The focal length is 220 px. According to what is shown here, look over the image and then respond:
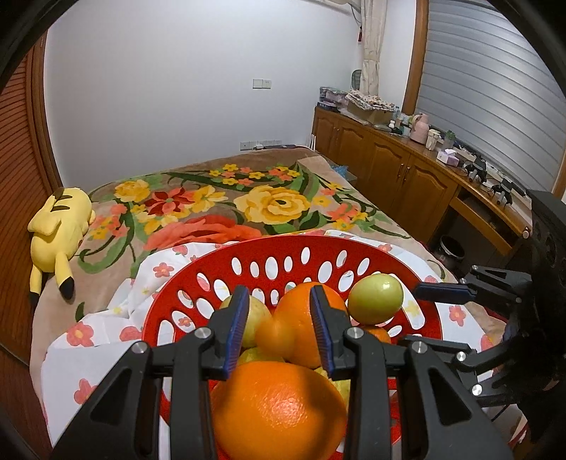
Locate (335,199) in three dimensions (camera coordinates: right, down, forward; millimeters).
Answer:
(256, -164, 997)

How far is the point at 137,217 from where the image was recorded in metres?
0.772

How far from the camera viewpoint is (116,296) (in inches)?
17.66

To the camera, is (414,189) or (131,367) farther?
(414,189)

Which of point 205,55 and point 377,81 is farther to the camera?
point 377,81

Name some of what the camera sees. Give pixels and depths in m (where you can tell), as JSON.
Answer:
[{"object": "green apple", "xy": [375, 299], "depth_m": 0.173}, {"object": "red perforated basket", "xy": [269, 254], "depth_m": 0.239}, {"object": "small orange", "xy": [274, 336], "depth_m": 0.165}, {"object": "yellow plush toy", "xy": [58, 230]}]

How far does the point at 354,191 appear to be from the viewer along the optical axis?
1095 mm

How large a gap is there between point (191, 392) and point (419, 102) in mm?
2128

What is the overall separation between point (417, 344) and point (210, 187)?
3.396 feet

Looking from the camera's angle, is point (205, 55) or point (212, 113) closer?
point (205, 55)

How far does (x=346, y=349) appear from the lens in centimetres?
7.3

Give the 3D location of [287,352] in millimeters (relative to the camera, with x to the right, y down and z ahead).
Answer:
(6, 102, 168)

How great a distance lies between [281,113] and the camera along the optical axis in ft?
6.016

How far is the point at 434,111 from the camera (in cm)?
123.8

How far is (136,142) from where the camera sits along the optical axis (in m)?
1.405

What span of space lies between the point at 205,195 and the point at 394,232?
2.799 ft

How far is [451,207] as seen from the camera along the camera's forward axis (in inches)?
41.33

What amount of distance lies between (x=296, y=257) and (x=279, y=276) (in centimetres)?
3.0
